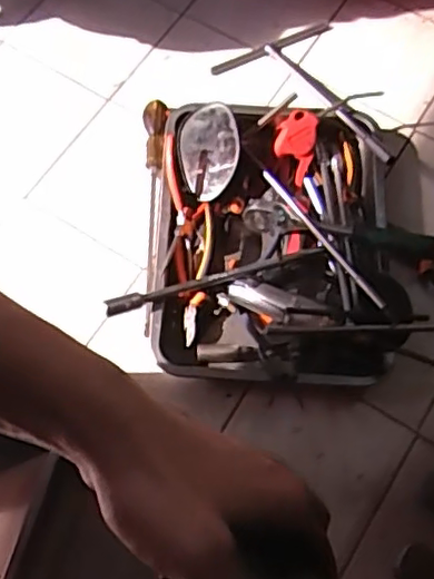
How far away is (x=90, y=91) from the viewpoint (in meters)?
1.016

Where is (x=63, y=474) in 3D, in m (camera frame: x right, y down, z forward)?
(-0.174, 0.210, 0.739)

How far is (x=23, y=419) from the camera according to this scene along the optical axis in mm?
258

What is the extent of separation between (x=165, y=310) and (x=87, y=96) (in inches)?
15.36

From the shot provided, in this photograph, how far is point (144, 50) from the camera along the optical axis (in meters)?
1.051

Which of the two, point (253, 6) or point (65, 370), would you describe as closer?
point (65, 370)

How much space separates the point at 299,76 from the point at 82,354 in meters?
0.850

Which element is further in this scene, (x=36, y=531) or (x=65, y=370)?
(x=36, y=531)

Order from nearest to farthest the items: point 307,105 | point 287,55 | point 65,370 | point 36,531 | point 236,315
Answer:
point 65,370 → point 36,531 → point 236,315 → point 307,105 → point 287,55

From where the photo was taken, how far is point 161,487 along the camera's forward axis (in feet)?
0.787

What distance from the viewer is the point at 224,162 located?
901mm

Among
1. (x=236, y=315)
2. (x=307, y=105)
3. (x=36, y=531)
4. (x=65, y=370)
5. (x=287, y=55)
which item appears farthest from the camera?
(x=287, y=55)

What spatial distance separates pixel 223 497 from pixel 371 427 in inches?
23.46

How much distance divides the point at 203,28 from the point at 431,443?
2.347 ft

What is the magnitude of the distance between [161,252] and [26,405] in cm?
62.0

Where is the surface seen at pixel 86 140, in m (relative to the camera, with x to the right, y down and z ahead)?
(-0.194, -0.219, 0.985)

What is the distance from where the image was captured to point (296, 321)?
79.3cm

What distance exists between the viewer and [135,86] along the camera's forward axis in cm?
102.0

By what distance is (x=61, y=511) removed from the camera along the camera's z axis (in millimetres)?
732

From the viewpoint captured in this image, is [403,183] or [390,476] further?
[403,183]

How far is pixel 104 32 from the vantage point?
3.504 feet

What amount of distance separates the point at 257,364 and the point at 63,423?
0.595m

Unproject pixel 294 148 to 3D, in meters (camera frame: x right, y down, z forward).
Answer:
(0.105, -0.192, 0.924)
